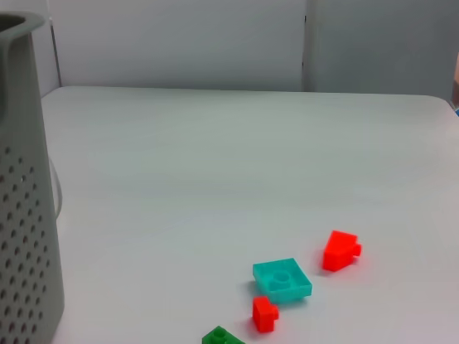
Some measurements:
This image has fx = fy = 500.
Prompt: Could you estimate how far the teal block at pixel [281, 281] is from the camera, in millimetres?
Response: Approximately 350 millimetres

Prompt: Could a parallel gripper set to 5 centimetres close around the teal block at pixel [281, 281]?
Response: Yes

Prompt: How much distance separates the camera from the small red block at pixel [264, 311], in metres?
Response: Approximately 0.316 metres

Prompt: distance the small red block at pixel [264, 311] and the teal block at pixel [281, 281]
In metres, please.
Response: Approximately 0.039 metres

